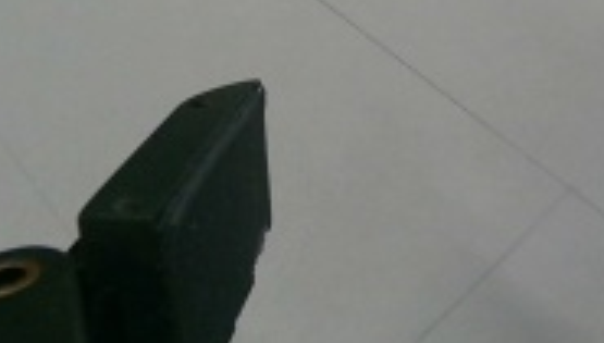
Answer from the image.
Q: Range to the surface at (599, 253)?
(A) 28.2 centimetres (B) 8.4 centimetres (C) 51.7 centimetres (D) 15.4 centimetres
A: (D)
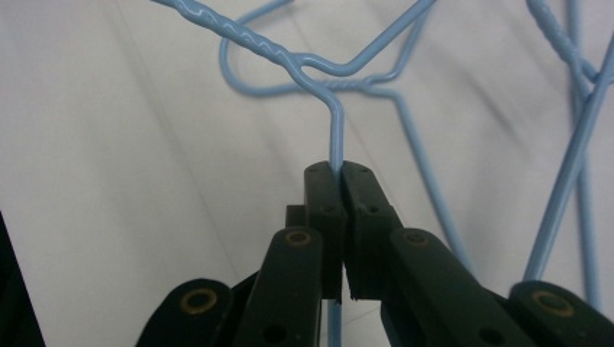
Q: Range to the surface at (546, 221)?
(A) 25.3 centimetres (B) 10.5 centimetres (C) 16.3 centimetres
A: (C)
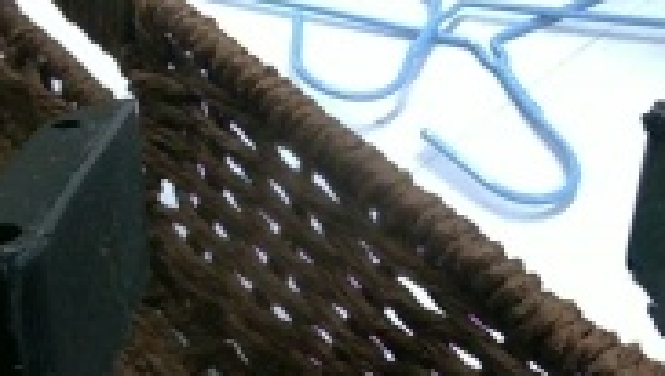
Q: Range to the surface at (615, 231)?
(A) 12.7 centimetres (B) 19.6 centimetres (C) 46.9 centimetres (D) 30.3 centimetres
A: (D)
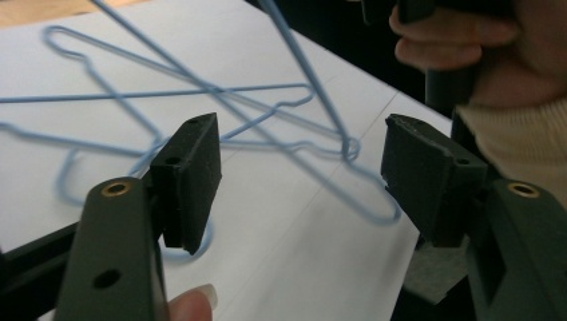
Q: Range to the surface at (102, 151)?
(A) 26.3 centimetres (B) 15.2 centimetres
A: (A)
